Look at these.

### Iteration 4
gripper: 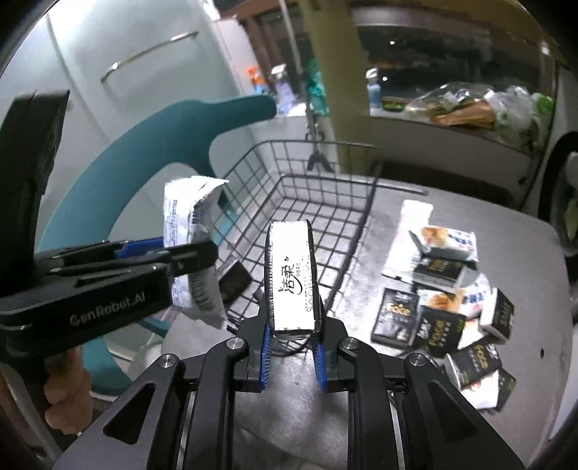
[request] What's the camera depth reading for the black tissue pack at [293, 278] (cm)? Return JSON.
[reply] {"answer_cm": 8.8}

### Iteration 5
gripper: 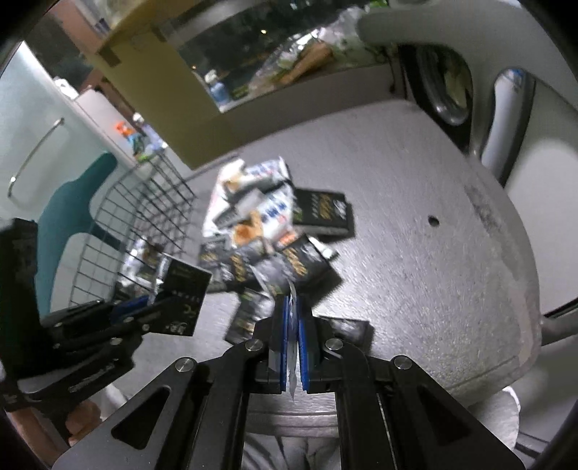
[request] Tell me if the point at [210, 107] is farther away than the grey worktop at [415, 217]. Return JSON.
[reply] {"answer": true}
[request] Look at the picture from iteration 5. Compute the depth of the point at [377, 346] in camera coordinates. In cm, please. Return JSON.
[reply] {"answer_cm": 17.7}

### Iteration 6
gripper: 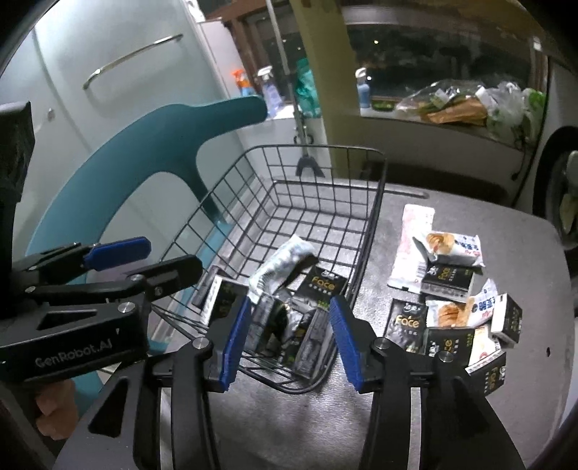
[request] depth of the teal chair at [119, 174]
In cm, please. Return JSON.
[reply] {"answer_cm": 31.2}
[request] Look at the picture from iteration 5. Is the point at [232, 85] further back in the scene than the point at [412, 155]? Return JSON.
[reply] {"answer": true}
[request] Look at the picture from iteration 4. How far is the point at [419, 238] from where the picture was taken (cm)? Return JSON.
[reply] {"answer_cm": 27.0}
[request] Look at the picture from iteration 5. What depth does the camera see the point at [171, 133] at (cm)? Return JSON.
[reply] {"answer_cm": 50.5}
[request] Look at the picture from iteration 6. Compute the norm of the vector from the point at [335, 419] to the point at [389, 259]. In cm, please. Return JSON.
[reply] {"answer_cm": 21.9}
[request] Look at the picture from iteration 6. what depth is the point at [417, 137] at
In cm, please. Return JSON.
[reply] {"answer_cm": 68.6}
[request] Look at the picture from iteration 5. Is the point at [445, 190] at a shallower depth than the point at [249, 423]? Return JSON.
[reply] {"answer": false}
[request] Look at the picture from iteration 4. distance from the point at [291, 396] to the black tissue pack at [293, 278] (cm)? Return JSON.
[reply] {"answer_cm": 21.6}
